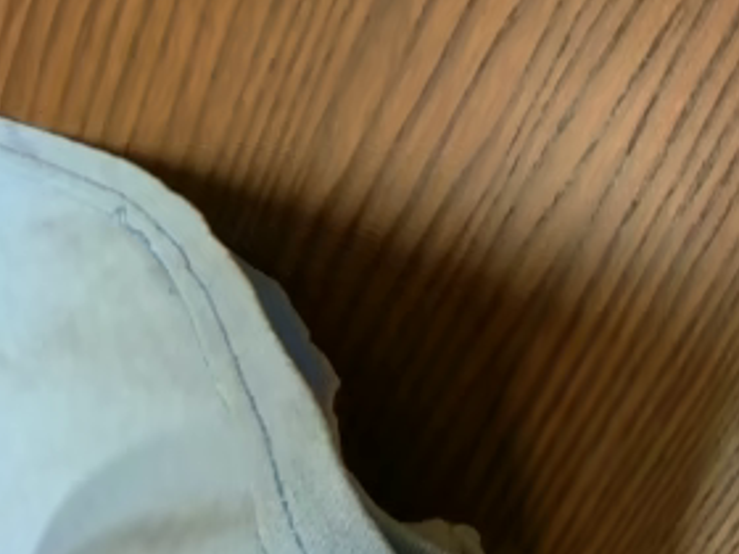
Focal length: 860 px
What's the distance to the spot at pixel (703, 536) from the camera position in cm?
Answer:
Close to 19.0 cm.
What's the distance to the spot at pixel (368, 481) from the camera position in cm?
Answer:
Close to 23.3 cm.
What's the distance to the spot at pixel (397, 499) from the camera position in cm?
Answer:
Close to 22.9 cm.
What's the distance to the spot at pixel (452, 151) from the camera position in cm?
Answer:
Close to 20.9 cm.
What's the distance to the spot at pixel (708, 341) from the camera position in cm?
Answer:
Close to 18.4 cm.
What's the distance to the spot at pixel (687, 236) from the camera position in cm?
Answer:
Close to 18.4 cm.
